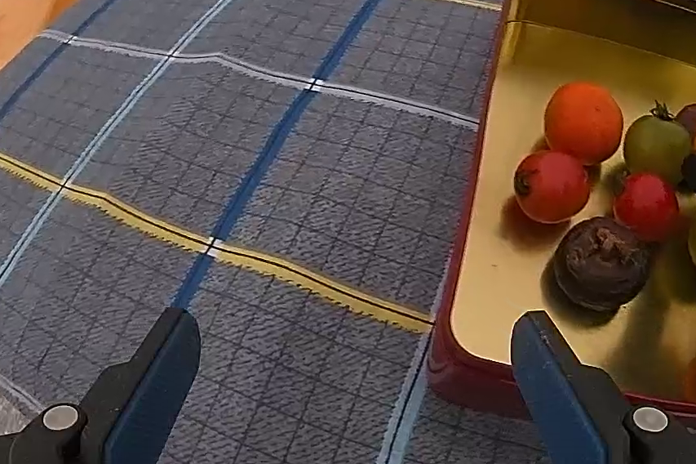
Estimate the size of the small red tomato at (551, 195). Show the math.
Physical size ≈ 3.0 cm
Opposite edges: (551, 151), (551, 223)
Size in the image = 223 - 151 = 72 px
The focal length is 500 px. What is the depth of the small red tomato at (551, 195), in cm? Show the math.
Distance = focal length × physical size / size in the image = 500 × 3.0 / 72 = 20.8 cm
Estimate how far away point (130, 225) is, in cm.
22.5
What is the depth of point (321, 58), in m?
0.29
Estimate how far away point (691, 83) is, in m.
0.26
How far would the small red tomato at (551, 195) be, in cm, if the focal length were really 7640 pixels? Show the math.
Distance = focal length × physical size / size in the image = 7640 × 3.0 / 72 = 318.3 cm
